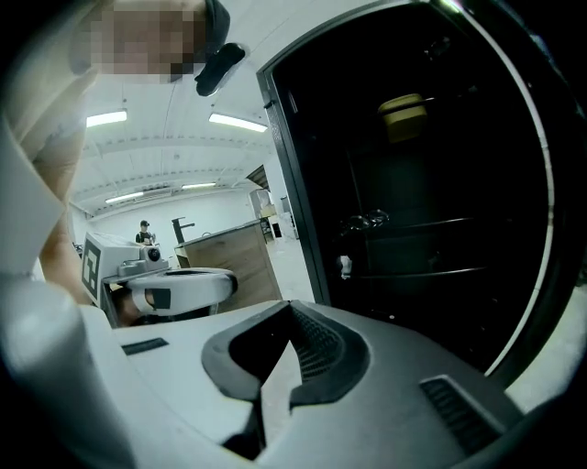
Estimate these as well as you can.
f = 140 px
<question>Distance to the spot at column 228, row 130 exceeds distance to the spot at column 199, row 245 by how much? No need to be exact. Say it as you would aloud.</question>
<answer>one hundred ninety-one centimetres</answer>
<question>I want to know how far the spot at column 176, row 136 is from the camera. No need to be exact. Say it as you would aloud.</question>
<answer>two hundred three centimetres</answer>
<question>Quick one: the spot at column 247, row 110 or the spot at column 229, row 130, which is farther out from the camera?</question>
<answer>the spot at column 229, row 130</answer>
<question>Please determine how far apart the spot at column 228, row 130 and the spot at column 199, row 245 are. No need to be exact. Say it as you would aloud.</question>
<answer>three hundred fifteen centimetres</answer>
